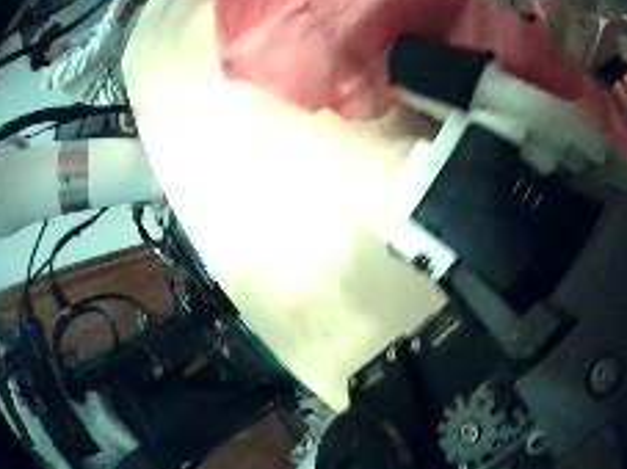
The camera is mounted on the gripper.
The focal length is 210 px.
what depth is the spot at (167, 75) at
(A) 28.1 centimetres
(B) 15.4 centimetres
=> (B)
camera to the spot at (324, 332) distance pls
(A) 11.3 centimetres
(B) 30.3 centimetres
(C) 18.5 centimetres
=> (A)
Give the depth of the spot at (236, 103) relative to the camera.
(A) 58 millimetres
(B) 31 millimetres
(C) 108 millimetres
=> (C)
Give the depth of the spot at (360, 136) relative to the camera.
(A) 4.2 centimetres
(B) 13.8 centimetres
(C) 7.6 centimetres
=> (C)
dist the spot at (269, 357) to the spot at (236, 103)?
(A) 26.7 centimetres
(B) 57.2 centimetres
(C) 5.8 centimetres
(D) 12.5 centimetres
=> (A)
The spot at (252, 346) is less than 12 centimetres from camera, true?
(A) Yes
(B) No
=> (B)
